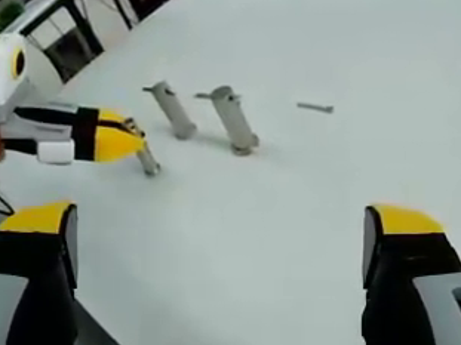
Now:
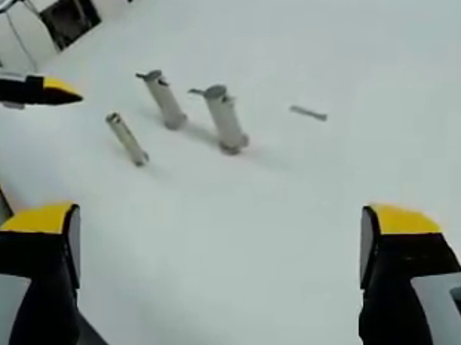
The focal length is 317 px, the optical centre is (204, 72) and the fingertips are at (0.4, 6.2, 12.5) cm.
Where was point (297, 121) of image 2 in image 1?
[304, 116]
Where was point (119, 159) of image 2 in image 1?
[131, 171]
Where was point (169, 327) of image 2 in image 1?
[187, 331]
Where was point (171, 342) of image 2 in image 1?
out of view
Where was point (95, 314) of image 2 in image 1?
[109, 323]
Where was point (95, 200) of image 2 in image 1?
[107, 213]
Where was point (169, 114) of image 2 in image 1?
[179, 125]
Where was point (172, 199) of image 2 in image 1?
[186, 204]
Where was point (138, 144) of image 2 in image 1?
[149, 154]
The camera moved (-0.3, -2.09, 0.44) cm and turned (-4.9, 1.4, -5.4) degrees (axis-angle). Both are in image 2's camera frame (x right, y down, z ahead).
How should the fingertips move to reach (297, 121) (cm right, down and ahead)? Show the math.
Match in image 1: (304, 116)
Lens distortion: small
Corrected for the turn = (304, 116) rotated by (4.9, -1.4, 5.4) degrees = (291, 97)
Shift in y = 97 − 121 = -24 px
Pixels from centre = 97 − 72 = 25 px
Depth = (focal length × move down − pixels from centre × move ahead) / shift = (317 × (-2.09) − 25 × 0.44) / (-24) = (-662.53 − 11) / (-24) = -673.53 / (-24) = 28.1 cm
Right of the camera ≈ 8.6 cm
Down from the camera ≈ 4.5 cm
Offset = (right, down, depth) − fingertips = (8.6, 4.5, 28.1) − (0.4, 6.2, 12.5) = (8.2, -1.7, 15.6) cm
Would the fingertips close on that exact spot? no
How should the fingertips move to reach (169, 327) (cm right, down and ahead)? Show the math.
Match in image 1: (187, 331)
Lens distortion: too large to triangulate
Estimated depth ≈ 15.8 cm
Right of the camera ≈ -2.3 cm
Down from the camera ≈ 16.9 cm
Offset = (right, down, depth) − fingertips = (-2.3, 16.9, 15.8) − (0.4, 6.2, 12.5) = (-2.7, 10.7, 3.3) cm
Would the fingertips close on that exact spot? no
